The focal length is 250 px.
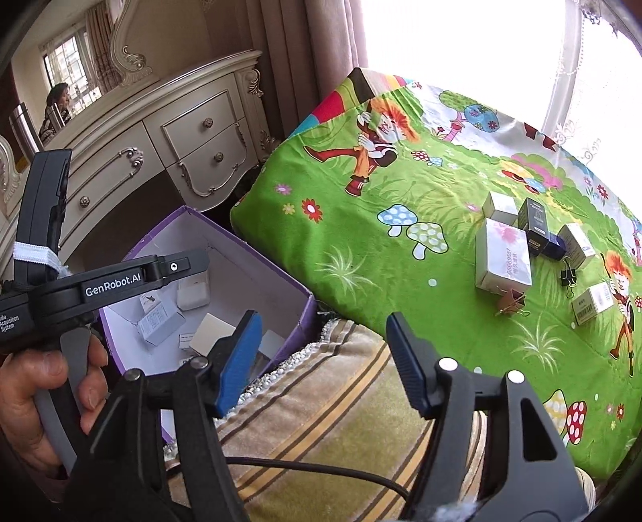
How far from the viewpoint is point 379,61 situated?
23.11 inches

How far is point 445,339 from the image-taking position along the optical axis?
8.44 inches

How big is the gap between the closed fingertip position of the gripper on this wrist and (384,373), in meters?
0.083

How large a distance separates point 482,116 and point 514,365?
57.9cm

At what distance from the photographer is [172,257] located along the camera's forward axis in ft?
0.480

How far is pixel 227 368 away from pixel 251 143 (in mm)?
748

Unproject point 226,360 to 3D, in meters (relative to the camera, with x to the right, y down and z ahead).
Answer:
(-0.034, 0.039, 0.075)

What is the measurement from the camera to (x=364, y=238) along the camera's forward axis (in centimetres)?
29.8

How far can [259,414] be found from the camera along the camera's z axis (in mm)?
138

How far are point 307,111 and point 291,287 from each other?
22.35 inches

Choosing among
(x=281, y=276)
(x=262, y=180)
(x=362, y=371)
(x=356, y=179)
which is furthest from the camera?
(x=356, y=179)

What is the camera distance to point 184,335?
1.029 ft

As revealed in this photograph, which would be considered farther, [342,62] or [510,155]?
[342,62]

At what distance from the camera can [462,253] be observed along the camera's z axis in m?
0.274

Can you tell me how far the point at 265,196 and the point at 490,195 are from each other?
1.056ft

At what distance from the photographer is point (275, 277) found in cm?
29.9

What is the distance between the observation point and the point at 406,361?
3.22 inches

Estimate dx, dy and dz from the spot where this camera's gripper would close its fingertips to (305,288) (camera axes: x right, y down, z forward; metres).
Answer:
(-0.022, 0.005, 0.130)

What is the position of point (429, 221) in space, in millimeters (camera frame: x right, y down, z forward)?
(140, -37, 310)

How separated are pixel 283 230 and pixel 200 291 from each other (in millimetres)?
196

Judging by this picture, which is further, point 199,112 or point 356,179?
point 199,112

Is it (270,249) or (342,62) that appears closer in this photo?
(270,249)

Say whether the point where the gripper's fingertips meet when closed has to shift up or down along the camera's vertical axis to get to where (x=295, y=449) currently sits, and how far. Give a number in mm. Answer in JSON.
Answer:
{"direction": "down", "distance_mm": 85}

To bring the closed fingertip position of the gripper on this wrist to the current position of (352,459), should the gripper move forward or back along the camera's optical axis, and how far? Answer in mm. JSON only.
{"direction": "back", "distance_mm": 23}

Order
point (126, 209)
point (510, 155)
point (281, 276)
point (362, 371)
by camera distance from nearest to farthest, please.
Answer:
point (362, 371) → point (281, 276) → point (510, 155) → point (126, 209)

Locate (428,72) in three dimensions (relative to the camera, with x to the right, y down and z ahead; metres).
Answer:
(0.297, -0.508, 0.531)

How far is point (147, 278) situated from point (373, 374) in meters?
0.164
